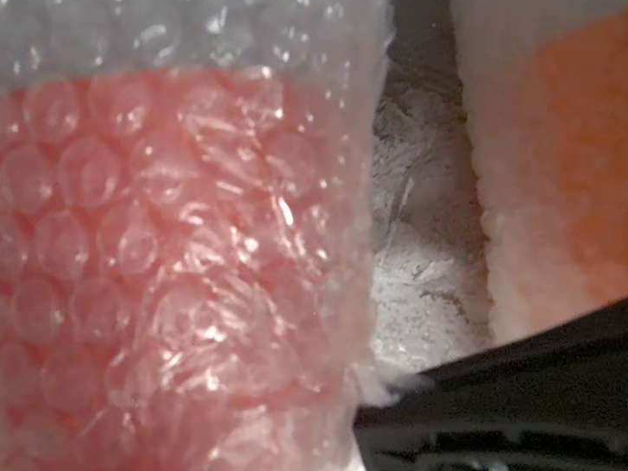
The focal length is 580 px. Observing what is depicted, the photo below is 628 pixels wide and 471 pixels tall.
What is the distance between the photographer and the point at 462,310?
0.213 meters

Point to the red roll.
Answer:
(140, 289)

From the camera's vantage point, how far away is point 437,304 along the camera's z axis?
0.684 feet

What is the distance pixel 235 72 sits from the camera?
0.091 m

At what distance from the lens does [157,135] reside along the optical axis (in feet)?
0.283

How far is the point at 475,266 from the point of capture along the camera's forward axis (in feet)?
0.712

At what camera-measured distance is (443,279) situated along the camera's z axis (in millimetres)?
211

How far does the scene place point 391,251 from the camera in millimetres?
203

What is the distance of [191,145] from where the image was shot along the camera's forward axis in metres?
0.089
